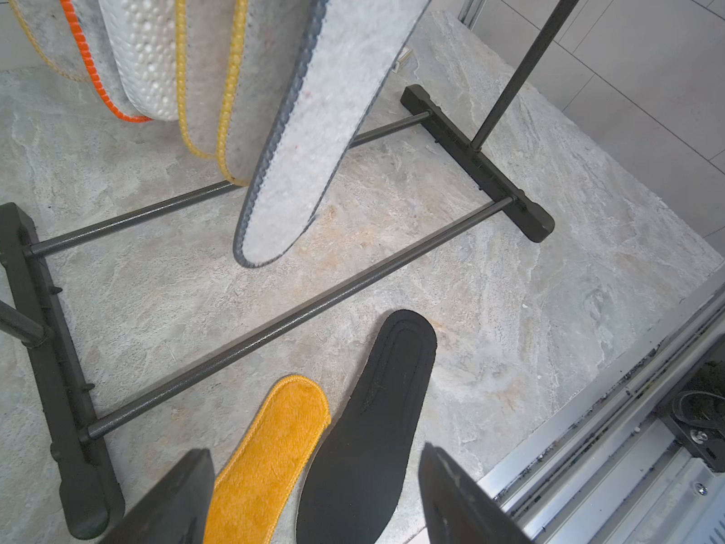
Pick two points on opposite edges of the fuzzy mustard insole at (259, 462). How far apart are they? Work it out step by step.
Physical size ≈ 5.7 cm
Edges: (236, 450), (296, 481)
Size in pixels = √((296 - 236)² + (481 - 450)²) = 68 px
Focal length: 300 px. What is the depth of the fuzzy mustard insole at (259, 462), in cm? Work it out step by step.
Depth = focal length × physical size / size in pixels = 300 × 5.7 / 68 = 25.1 cm
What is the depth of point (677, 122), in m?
0.53
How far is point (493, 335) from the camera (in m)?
0.35
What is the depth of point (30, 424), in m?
0.25
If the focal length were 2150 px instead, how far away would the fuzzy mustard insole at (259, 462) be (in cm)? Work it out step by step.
Depth = focal length × physical size / size in pixels = 2150 × 5.7 / 68 = 180.2 cm
